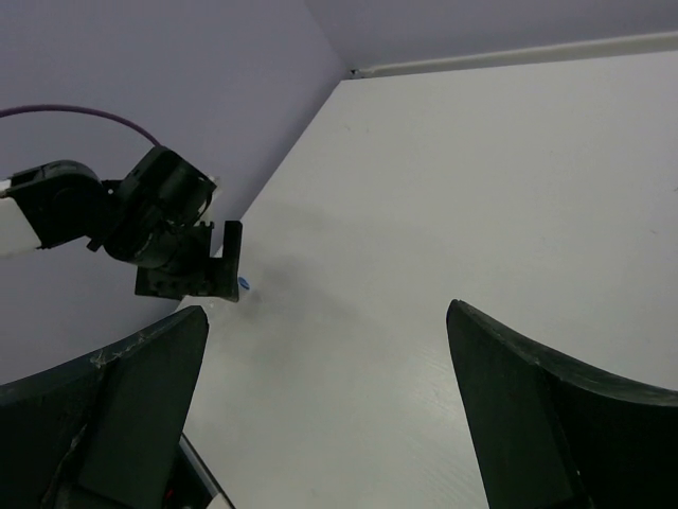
[request] ok so the spot at pixel (x=612, y=263) and the spot at pixel (x=217, y=300), which one is further away from the camera in this shot
[reply] spot at pixel (x=217, y=300)
[request] ok so the spot at pixel (x=623, y=370) and the spot at pixel (x=545, y=421), which one is further away from the camera in this shot
[reply] spot at pixel (x=623, y=370)
[request] ok so the spot at pixel (x=379, y=173) and the spot at pixel (x=461, y=183), which one is further away from the camera in this shot
[reply] spot at pixel (x=379, y=173)
[request] How far is the spot at pixel (x=416, y=109) from where the picture was taken? Measure in m. Leave out the unit.
[reply] 0.688
[request] Estimate the distance that separates the spot at pixel (x=612, y=263) and the spot at pixel (x=545, y=421). Measure in m. Leave out the unit.
[reply] 0.376
[request] How far apart, point to point, are the spot at pixel (x=416, y=109) and the spot at pixel (x=623, y=370)? Measure in m. Leave out the unit.
[reply] 0.497
